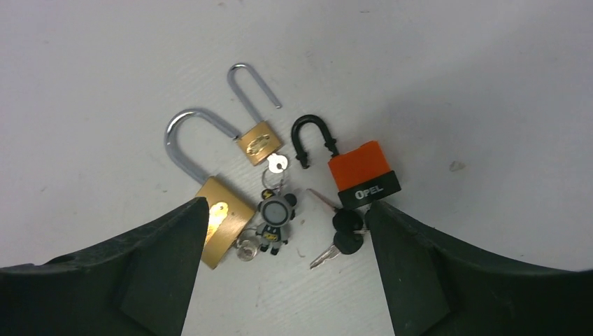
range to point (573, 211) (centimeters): 23
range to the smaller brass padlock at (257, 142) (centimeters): 25
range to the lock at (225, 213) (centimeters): 26
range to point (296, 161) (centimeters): 26
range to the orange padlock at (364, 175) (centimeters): 23
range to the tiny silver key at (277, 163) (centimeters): 26
